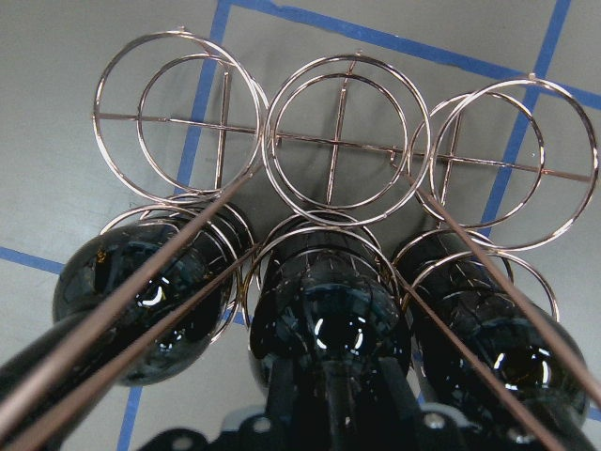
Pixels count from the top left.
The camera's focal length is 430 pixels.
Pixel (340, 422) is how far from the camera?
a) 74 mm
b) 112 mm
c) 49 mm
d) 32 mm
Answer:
b) 112 mm
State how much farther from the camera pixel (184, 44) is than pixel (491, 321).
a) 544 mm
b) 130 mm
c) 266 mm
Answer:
b) 130 mm
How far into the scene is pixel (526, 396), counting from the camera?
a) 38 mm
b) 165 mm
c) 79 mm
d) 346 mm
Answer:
b) 165 mm
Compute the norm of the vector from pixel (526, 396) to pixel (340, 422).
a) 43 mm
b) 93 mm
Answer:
b) 93 mm
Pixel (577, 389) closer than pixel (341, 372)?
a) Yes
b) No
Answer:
b) No
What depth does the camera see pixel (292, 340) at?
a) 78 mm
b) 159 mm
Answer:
b) 159 mm
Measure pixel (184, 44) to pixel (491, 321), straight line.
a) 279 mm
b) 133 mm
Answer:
a) 279 mm
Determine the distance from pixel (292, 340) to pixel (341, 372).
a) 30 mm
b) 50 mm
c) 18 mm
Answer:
a) 30 mm
